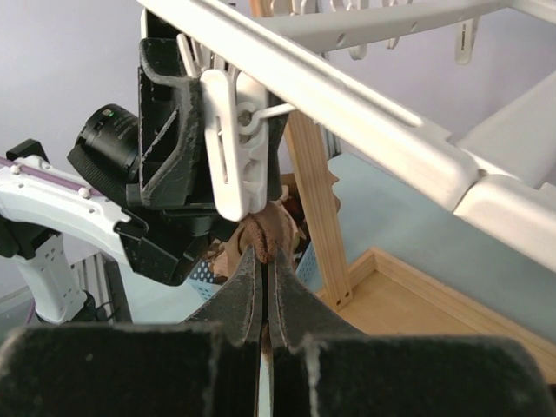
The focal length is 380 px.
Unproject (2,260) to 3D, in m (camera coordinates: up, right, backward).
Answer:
(-0.121, -0.647, -0.855)

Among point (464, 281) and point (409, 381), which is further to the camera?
point (464, 281)

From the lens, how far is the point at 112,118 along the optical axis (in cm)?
27.4

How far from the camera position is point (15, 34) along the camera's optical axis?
0.69 m

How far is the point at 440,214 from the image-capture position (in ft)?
2.73

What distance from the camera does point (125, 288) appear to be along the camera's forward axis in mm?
849

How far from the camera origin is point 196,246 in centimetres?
32.8

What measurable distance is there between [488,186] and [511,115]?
6.5 cm

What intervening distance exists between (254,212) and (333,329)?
0.08 m

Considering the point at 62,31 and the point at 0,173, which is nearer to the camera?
the point at 0,173

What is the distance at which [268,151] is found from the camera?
0.461 feet

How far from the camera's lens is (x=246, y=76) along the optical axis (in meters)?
0.14

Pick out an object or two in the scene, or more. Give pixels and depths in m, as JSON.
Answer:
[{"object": "white clip", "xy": [233, 152], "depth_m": 0.130}]

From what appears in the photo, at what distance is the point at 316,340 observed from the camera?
0.03 meters

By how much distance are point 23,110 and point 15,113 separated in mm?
15

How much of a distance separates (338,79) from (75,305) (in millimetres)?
636

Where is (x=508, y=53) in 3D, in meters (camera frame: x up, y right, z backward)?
(0.235, 0.349, -0.569)
